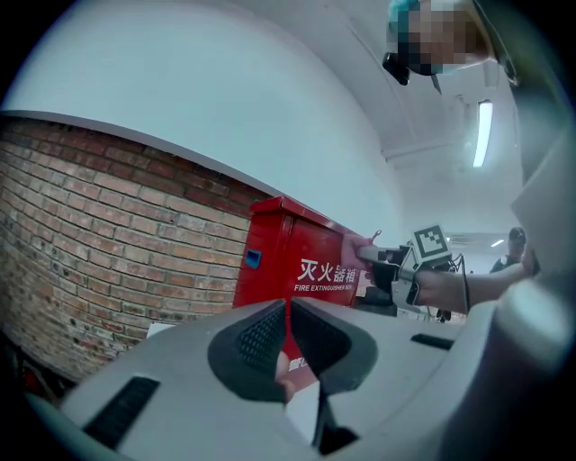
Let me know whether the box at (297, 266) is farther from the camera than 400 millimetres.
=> nope
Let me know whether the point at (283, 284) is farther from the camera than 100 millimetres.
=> yep
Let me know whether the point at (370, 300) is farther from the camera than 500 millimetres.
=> yep
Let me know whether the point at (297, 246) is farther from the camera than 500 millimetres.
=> nope
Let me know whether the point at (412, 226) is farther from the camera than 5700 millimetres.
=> nope
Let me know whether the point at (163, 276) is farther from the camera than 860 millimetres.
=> nope
